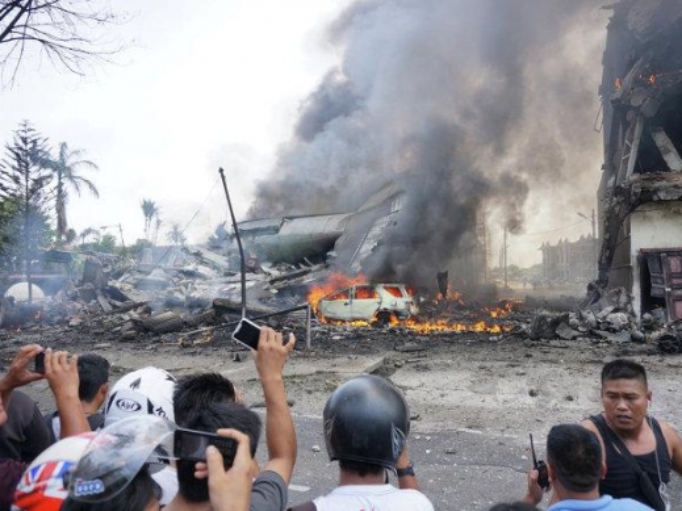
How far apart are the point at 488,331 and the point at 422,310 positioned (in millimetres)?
5505

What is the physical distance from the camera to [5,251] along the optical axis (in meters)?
27.3

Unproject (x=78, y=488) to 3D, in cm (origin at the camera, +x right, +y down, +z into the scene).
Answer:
(-62, 55, 115)

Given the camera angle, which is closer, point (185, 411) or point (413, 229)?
point (185, 411)

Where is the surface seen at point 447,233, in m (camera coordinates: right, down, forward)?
(5.17, -1.09, 23.40)

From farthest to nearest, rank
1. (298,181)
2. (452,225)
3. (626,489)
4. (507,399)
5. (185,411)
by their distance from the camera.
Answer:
(298,181) > (452,225) > (507,399) > (626,489) > (185,411)

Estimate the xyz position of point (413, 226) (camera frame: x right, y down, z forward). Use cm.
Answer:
(330, -132, 2197)

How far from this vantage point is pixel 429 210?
73.5 ft

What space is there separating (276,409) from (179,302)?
16.4m

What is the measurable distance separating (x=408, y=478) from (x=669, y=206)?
14011 millimetres

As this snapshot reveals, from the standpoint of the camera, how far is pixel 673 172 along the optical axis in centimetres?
1301

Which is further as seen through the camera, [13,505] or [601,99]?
[601,99]

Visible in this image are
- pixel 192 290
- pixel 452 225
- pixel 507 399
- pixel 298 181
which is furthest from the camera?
pixel 298 181

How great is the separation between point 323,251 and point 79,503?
22.3m

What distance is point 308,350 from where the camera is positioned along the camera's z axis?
11079 mm

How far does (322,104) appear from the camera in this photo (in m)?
32.6

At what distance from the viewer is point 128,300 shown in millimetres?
20794

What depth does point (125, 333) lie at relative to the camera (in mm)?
14627

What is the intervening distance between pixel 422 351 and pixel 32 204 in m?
27.8

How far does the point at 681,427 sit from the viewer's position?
19.2 ft

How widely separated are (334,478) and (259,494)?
3238mm

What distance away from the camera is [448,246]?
77.7ft

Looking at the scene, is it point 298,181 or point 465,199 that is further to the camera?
point 298,181
